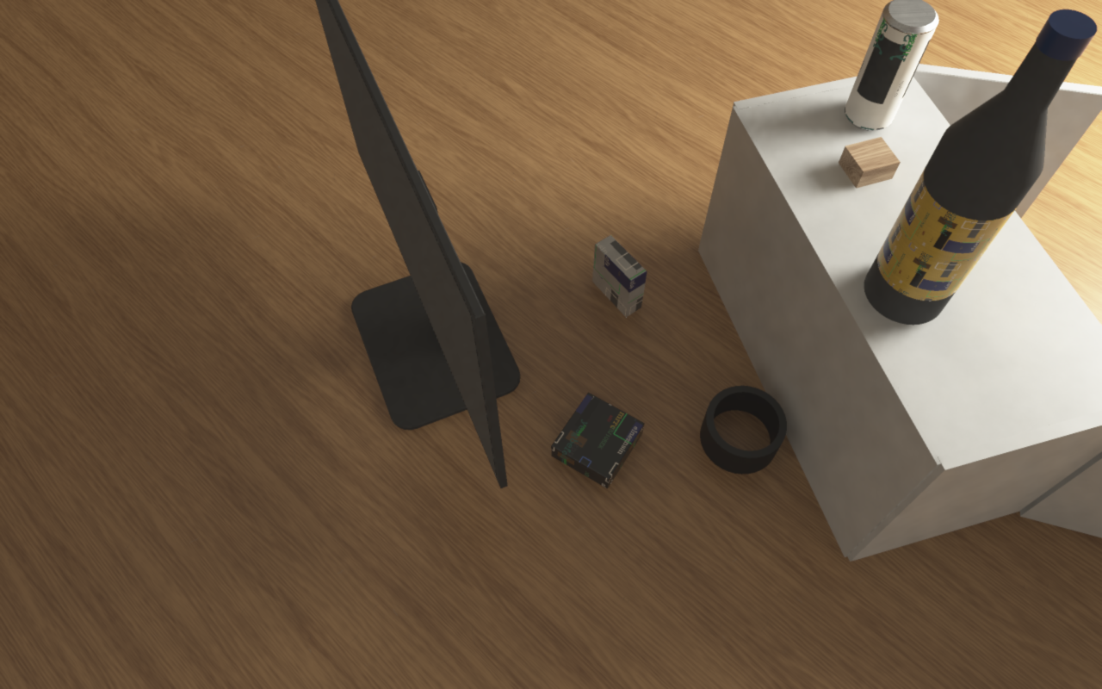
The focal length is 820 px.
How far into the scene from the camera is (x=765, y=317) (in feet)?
3.19

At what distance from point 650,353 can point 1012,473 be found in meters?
0.43

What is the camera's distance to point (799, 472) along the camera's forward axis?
3.182 feet

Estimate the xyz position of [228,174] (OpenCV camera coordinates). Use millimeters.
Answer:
(-482, -254, 1222)

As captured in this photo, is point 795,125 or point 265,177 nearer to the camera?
point 795,125

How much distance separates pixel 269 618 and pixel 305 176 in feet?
2.12

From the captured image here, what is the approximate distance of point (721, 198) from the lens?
3.342 ft

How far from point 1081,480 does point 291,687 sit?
33.15 inches

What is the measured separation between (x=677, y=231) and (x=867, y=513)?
48.7 centimetres

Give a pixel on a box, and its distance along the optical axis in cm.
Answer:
(597, 439), 95.9 cm

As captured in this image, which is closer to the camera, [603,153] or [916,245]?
[916,245]

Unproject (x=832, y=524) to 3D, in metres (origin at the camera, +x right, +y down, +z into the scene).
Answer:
(0.319, 0.203, 0.925)

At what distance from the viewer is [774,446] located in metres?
0.94

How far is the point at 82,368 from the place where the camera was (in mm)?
1048

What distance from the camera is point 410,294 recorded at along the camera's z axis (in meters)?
1.09

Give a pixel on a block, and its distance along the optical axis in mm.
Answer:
(869,162), 842 mm

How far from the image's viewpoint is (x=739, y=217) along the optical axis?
978mm

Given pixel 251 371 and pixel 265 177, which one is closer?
pixel 251 371

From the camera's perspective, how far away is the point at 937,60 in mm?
1348
